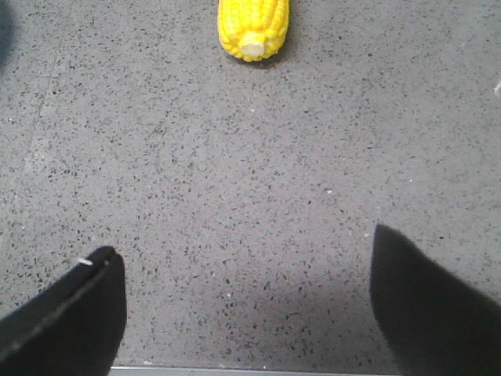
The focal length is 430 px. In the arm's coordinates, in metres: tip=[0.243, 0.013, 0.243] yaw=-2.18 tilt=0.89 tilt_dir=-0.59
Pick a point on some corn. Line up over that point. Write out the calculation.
Corn: pixel (254, 5)
Where the gripper would land: (258, 341)
Offset right in the picture ≈ 0.003 m
Offset up in the picture ≈ 0.203 m
Picture right, in the arm's axes = (cos(yaw), sin(yaw)) = (cos(-2.18), sin(-2.18)) = (-0.572, -0.820)
Picture up, in the arm's axes = (-sin(yaw), cos(yaw)) = (0.820, -0.572)
Move = offset right · picture right + offset up · picture up = 0.003 · (-0.572, -0.820) + 0.203 · (0.820, -0.572) = (0.165, -0.119) m
Target = tip + move = (0.243, 0.013) + (0.165, -0.119) = (0.408, -0.106) m
Length of the move = √(0.165² + (-0.119)²) = 0.203 m
Lined up before moving (within 0.02 m)? 0.203 ≥ 0.02, so no
